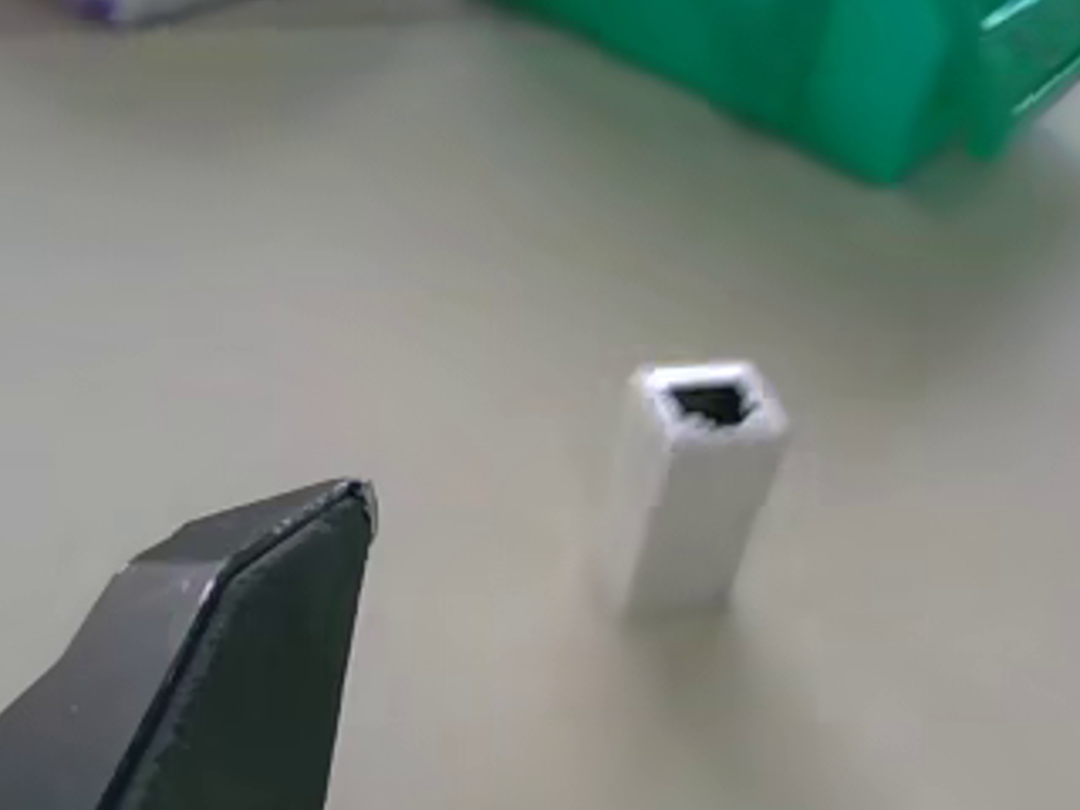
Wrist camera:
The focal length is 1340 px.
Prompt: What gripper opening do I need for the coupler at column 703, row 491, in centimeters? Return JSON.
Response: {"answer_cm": 2.3}

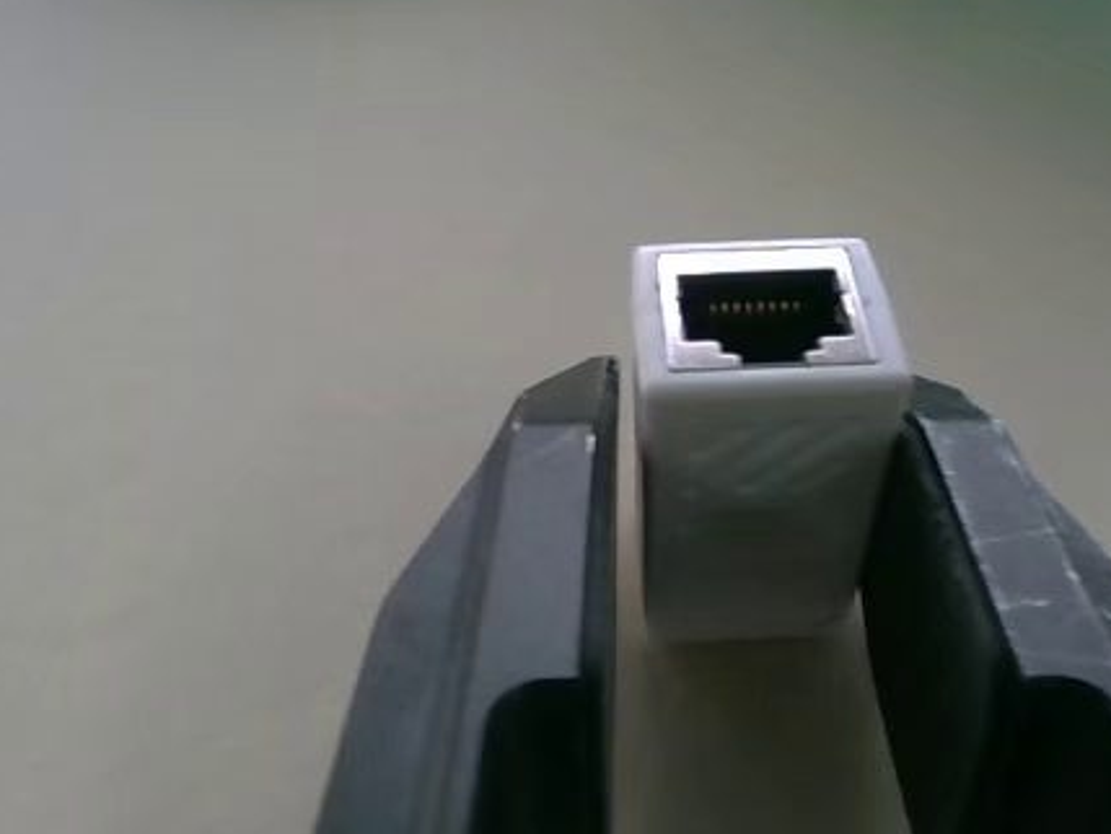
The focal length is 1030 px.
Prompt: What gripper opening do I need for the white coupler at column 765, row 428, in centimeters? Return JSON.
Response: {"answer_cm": 1.9}

